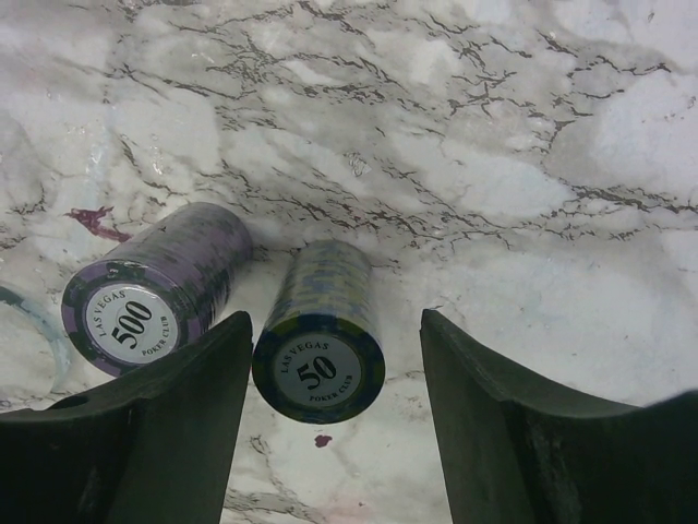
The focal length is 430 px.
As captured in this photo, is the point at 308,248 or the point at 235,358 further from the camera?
the point at 308,248

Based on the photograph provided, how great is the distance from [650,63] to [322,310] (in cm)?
15.0

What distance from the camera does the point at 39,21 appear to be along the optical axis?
0.15m

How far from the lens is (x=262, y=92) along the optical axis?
16.0 centimetres

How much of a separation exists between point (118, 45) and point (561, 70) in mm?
163

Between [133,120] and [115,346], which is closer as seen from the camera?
[115,346]

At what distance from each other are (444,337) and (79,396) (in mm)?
82

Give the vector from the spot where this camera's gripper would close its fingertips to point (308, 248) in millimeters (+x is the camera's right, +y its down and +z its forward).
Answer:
(-12, -26, 27)

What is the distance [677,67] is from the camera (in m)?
0.15

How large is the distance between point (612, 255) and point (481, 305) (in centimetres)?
5.9

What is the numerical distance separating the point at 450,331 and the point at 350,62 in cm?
10.4

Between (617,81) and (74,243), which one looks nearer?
(617,81)

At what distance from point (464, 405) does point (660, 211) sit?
14.2 centimetres

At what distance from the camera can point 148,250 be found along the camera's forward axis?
0.12 m

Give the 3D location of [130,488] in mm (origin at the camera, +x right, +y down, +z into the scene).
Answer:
(-36, 37, 69)

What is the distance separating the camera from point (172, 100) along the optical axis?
6.35 inches

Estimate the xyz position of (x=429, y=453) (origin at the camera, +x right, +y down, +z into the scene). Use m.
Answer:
(0.040, 0.099, 0.223)

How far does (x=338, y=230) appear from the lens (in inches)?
7.06

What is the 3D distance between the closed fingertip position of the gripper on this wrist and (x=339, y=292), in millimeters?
19

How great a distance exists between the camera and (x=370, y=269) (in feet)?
0.60

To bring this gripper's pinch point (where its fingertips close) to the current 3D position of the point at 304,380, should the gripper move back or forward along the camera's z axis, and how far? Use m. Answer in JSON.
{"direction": "back", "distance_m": 0.021}

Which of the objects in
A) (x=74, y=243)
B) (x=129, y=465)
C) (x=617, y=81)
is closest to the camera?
(x=129, y=465)

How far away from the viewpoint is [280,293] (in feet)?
0.48

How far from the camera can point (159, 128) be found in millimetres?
165

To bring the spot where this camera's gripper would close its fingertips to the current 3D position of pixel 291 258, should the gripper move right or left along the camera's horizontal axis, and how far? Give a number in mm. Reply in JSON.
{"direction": "left", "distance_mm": 20}

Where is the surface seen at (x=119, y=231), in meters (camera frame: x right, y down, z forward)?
(-0.099, -0.014, 0.180)

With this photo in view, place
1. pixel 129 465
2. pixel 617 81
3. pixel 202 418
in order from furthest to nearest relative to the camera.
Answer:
pixel 617 81 → pixel 202 418 → pixel 129 465
